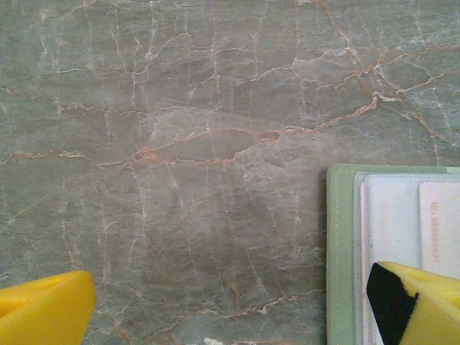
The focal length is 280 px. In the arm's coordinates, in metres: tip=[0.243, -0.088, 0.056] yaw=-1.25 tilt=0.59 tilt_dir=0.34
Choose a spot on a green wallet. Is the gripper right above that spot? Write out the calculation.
Green wallet: at (343, 309)
Spot straight below the gripper: (232, 256)
Gap right in the picture ≈ 0.053 m
Gap up in the picture ≈ -0.025 m
Picture right, in the arm's axes = (cos(yaw), sin(yaw)) = (cos(-1.25), sin(-1.25)) = (0.315, -0.949)
Picture up, in the arm's axes = (-sin(yaw), cos(yaw)) = (0.949, 0.315)
Move = gap right × picture right + gap up × picture up = 0.053 × (0.315, -0.949) + (-0.025) × (0.949, 0.315) = (-0.007, -0.058) m
New position = tip + move = (0.243, -0.088) + (-0.007, -0.058) = (0.236, -0.146) m
Distance to move = √((-0.007)² + (-0.058)²) = 0.058 m
Lined up (within 0.02 m)? 0.058 ≥ 0.02, so no
